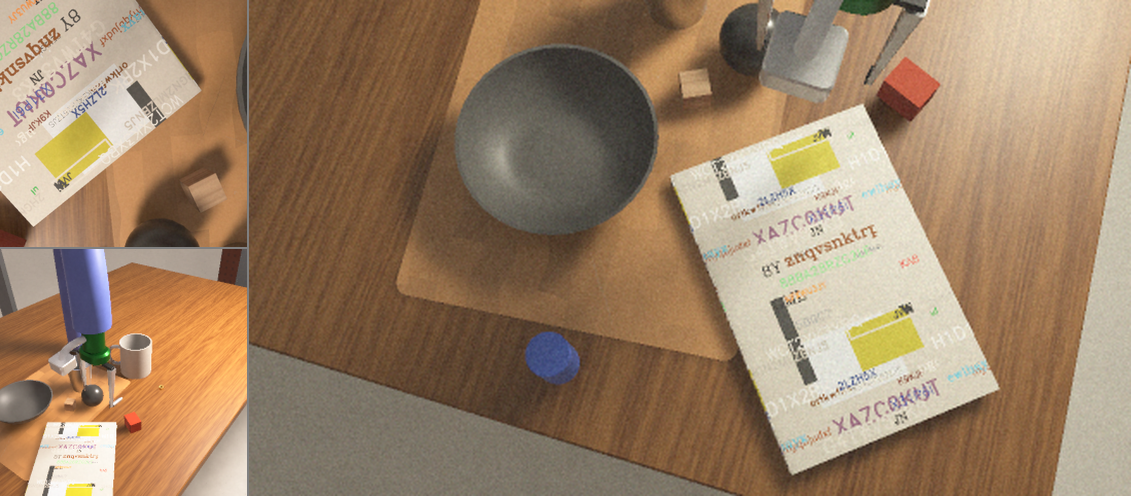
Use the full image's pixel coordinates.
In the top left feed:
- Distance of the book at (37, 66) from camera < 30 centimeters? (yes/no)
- Yes
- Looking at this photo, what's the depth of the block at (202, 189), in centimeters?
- ~17.2 centimeters
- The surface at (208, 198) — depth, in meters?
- ~0.172 meters
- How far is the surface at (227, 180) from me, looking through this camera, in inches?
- ~7.7 inches
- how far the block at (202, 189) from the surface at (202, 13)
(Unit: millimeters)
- ~133 millimeters
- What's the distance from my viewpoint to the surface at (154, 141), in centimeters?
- ~19.2 centimeters
